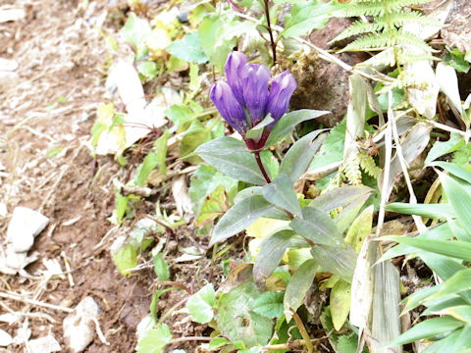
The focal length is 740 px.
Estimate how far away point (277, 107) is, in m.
0.54
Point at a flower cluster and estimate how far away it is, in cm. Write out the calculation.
Location: (251, 95)
Edges: (226, 74), (279, 119)
Span in the image = sqrt((279 - 226)**2 + (119 - 74)**2) = 70 px
Real span ~ 5.0 cm
Distance = focal length * real span / span in the image = 740 * 5.0 / 70 = 52.9 cm
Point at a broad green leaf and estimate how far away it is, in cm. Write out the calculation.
Location: (428, 329)
Edges: (389, 343), (458, 320)
Span in the image = sqrt((458 - 389)**2 + (343 - 320)**2) = 73 px
Real span ~ 4.8 cm
Distance = focal length * real span / span in the image = 740 * 4.8 / 73 = 48.7 cm
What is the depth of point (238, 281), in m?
0.65
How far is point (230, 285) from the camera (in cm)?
65.6
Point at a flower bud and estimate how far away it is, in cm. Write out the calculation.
Location: (255, 90)
Edges: (255, 64), (256, 124)
Span in the image = sqrt((256 - 255)**2 + (124 - 64)**2) = 60 px
Real span ~ 4.3 cm
Distance = focal length * real span / span in the image = 740 * 4.3 / 60 = 53.0 cm
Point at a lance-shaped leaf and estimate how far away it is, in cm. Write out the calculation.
Location: (291, 123)
Edges: (265, 144), (327, 111)
Span in the image = sqrt((327 - 265)**2 + (144 - 111)**2) = 70 px
Real span ~ 5.2 cm
Distance = focal length * real span / span in the image = 740 * 5.2 / 70 = 55.0 cm
